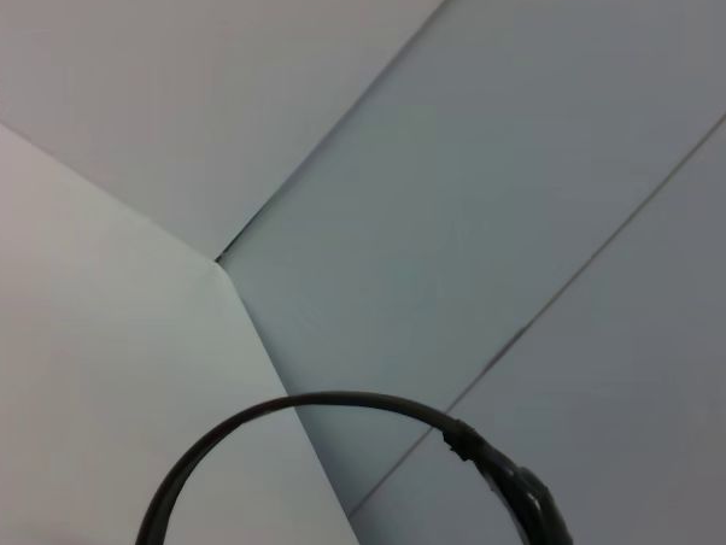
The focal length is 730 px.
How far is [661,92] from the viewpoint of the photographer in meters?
0.557

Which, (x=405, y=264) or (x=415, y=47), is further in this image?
(x=415, y=47)

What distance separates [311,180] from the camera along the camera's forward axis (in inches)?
32.77

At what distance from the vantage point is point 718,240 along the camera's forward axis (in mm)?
476

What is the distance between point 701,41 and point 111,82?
0.521 m

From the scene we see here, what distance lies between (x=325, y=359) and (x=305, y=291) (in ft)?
0.310

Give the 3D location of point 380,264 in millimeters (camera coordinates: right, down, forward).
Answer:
(17, -7, 687)

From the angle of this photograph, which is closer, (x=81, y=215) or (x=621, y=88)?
(x=621, y=88)

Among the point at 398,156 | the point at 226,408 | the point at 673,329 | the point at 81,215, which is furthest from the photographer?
the point at 398,156

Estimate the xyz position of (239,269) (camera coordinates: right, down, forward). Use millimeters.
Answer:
(-144, -3, 853)

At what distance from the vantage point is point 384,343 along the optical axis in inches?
25.13

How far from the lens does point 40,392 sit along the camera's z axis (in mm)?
399

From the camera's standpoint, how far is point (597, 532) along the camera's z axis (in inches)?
17.52

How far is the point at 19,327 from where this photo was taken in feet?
1.434

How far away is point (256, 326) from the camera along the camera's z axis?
2.552 ft

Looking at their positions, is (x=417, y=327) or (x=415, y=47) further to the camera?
(x=415, y=47)

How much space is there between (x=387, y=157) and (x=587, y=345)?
1.071ft

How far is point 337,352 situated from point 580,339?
241 millimetres

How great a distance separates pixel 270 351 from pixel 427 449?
239mm

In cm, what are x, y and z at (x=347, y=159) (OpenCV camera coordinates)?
(-1.7, -12.4, 80.1)

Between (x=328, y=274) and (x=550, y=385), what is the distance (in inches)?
11.32

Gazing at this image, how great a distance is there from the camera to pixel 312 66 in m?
0.782

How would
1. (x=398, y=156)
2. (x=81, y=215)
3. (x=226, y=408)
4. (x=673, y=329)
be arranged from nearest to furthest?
1. (x=673, y=329)
2. (x=226, y=408)
3. (x=81, y=215)
4. (x=398, y=156)
